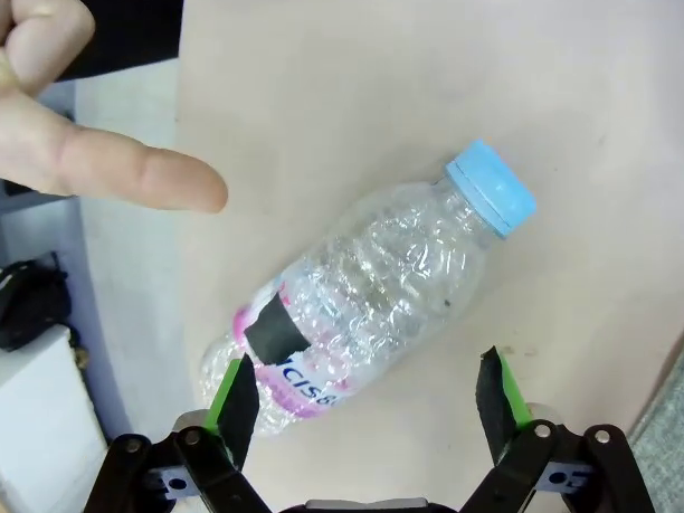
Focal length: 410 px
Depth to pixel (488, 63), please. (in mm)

About 135 mm from the camera.

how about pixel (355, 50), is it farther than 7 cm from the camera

Yep

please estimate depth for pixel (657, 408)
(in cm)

16.0 cm from the camera.

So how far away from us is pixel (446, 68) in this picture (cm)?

It's about 14.0 cm away.

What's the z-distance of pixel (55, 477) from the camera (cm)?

Depth: 144.1 cm.

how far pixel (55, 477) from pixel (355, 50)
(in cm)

They're about 227.8 cm apart.

